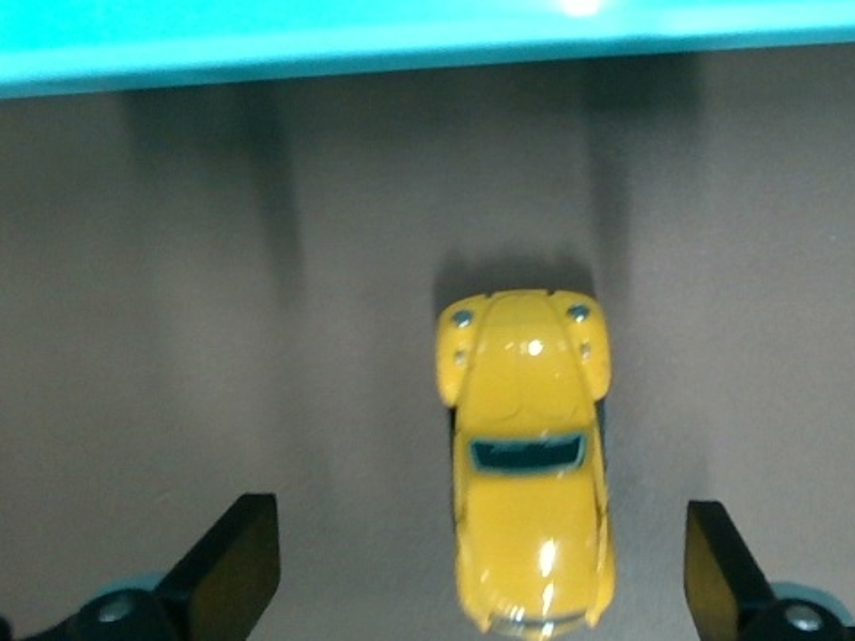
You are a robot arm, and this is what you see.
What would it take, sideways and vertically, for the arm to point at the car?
0.4 inches right, 0.7 inches up.
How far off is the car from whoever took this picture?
6.7 inches.
